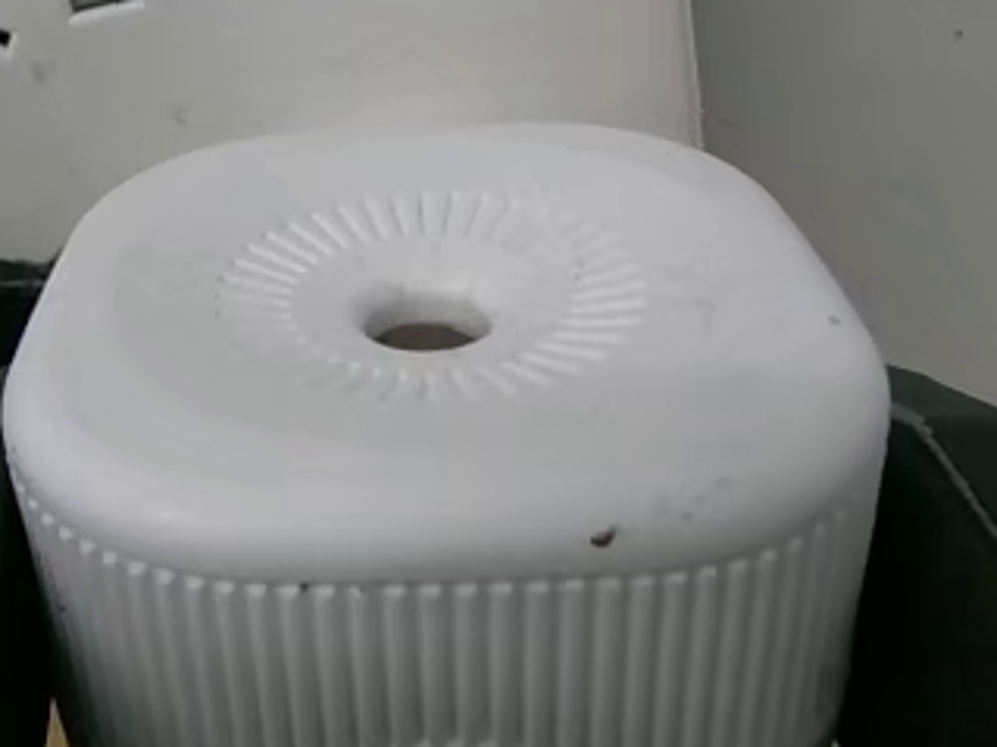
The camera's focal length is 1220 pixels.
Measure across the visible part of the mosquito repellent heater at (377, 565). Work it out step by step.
True size ≈ 4.8 cm
Edges: (35, 565), (864, 565)
Size in the image = 864 − 35 = 829 px
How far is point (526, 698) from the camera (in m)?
0.066
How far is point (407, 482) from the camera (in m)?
0.064
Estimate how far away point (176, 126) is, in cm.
12.0
